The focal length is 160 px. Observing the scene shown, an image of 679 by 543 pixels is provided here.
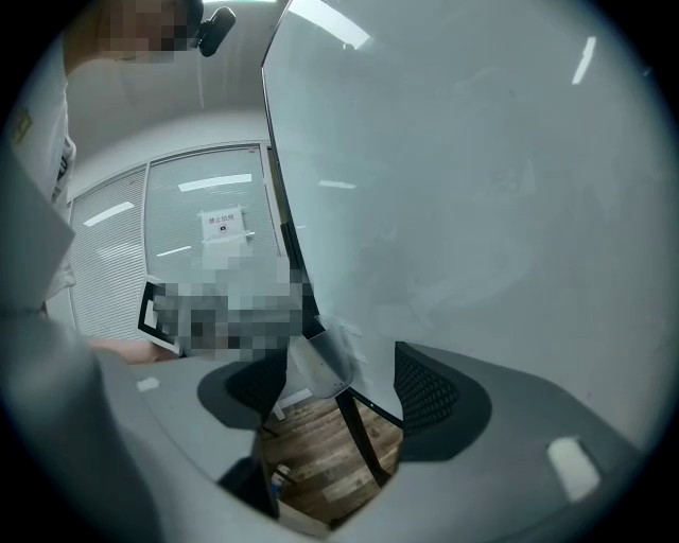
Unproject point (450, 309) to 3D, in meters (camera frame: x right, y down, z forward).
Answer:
(0.071, 0.026, 0.091)

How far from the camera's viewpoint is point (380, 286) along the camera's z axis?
138 mm

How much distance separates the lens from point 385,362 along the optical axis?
0.155 meters

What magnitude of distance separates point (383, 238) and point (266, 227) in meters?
1.305

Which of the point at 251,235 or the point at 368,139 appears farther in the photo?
the point at 251,235

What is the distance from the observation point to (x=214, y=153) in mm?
1024

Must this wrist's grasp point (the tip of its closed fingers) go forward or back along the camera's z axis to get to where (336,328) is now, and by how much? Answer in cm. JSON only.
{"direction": "forward", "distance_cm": 9.6}

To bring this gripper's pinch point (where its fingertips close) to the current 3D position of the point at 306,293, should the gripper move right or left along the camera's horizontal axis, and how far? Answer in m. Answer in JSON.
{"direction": "left", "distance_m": 0.054}

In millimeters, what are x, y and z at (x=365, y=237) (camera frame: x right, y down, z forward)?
(22, -28, 138)

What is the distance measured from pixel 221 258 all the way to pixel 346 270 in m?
1.237

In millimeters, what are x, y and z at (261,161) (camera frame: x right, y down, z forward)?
(-724, -984, 1225)

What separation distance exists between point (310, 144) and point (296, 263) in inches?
7.29

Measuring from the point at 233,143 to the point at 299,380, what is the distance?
2224mm

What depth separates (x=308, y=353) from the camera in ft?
0.586

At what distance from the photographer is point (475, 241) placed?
0.071 m

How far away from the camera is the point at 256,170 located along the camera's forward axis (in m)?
1.205

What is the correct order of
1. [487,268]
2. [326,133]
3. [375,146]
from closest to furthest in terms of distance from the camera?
1. [487,268]
2. [375,146]
3. [326,133]

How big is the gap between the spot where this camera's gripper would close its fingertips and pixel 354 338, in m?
0.095

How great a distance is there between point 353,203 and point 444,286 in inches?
3.98

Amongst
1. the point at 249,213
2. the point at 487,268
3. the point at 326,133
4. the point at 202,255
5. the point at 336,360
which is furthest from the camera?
the point at 249,213

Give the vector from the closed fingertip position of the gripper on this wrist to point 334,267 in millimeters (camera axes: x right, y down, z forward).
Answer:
(0, -54, 84)

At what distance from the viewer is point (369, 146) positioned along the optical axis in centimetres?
10.7

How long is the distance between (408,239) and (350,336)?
0.147m

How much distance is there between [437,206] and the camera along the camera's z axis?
0.273ft

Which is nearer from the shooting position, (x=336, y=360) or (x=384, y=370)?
(x=384, y=370)

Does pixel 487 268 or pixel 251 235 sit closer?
pixel 487 268

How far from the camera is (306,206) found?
21.1 centimetres
